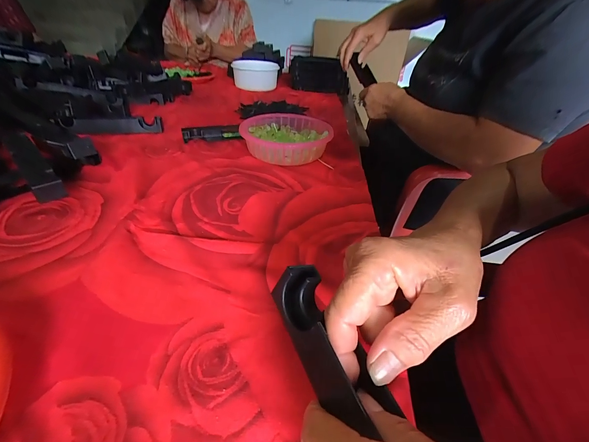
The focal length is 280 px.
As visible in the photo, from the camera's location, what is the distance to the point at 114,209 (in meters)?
0.354

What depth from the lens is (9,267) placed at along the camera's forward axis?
27.6cm

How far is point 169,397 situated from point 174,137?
1.603ft

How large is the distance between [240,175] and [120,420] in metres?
0.340

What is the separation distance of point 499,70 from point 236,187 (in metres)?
0.440

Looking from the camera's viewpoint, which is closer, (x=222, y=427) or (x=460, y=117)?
(x=222, y=427)

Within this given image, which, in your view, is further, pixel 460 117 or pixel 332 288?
pixel 460 117

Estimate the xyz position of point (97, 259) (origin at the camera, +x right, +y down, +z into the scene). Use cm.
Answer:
(-19.6, 3.9, 27.9)

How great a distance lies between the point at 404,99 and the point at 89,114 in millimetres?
632

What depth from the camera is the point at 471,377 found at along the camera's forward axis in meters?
0.185

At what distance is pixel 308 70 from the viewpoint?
943 mm

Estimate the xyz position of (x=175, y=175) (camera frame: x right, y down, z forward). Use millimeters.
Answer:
(-187, -72, 441)

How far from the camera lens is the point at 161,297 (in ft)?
0.852

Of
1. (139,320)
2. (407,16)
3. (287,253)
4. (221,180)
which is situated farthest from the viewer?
(407,16)

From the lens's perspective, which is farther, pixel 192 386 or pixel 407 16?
pixel 407 16

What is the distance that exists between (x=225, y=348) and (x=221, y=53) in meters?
1.281

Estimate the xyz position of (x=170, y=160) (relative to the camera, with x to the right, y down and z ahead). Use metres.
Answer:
(-0.212, -0.103, 0.479)

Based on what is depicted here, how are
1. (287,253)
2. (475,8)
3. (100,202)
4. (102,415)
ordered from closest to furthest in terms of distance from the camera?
(102,415), (287,253), (100,202), (475,8)

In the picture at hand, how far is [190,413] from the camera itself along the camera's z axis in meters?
0.186

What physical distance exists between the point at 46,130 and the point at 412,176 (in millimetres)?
689

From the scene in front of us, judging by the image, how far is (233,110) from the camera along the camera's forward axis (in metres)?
0.734

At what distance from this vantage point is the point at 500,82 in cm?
42.8

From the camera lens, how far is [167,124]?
61.5 centimetres
